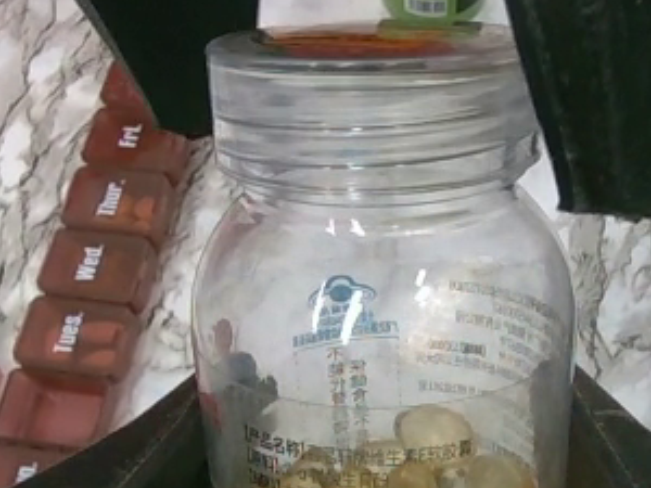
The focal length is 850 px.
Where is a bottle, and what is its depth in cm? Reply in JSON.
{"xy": [383, 302], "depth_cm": 9.2}
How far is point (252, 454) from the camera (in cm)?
10.1
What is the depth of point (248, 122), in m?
0.089
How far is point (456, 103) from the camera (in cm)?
8.5
